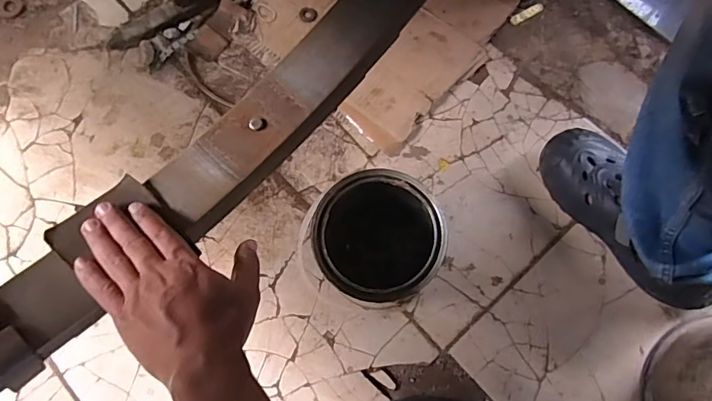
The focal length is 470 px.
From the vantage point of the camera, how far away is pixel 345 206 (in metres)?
0.659

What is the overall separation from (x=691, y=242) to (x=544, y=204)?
192mm

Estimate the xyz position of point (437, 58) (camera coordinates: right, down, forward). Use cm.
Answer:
(13.1, -22.8, 75.6)

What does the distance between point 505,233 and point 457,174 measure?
0.111m

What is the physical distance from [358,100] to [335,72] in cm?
26.8

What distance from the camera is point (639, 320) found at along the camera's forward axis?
2.063 feet

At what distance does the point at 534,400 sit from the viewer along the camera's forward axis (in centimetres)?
61.1

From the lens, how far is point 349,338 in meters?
0.653

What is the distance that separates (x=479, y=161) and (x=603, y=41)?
0.971 feet

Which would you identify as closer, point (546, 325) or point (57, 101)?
point (546, 325)

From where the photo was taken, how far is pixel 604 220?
63.1 cm

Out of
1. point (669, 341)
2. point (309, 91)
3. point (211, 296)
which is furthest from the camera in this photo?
point (669, 341)

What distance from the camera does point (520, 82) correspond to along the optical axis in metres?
0.754

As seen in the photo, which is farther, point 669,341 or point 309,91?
point 669,341

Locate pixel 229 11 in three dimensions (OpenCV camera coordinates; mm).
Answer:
(-204, -307, 763)

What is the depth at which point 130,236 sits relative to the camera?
1.269ft

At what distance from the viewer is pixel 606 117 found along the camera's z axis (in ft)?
2.359

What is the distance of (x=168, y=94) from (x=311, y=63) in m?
0.377

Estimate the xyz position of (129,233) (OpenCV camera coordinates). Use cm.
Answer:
(-18.7, 2.7, 38.8)

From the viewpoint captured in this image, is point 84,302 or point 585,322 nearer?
point 84,302

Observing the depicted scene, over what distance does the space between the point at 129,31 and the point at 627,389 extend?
0.886 metres

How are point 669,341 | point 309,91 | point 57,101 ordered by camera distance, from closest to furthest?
point 309,91, point 669,341, point 57,101

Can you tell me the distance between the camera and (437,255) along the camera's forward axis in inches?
20.38
